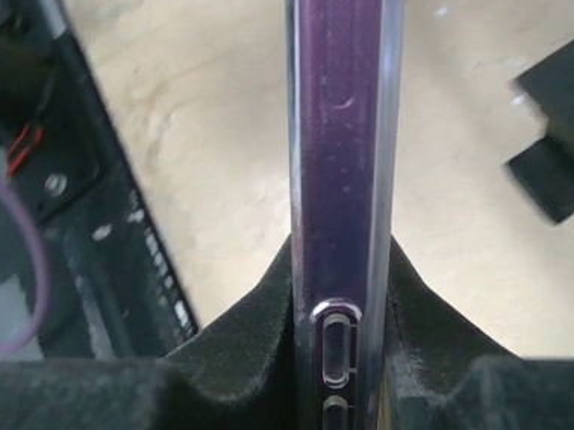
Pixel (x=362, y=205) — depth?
7.5 cm
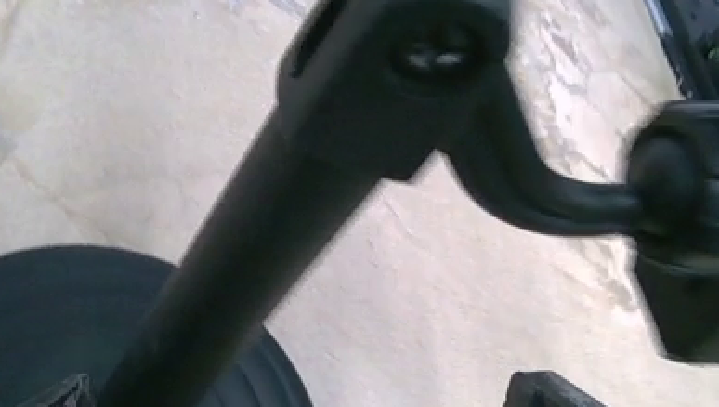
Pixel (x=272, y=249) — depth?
11.2 cm
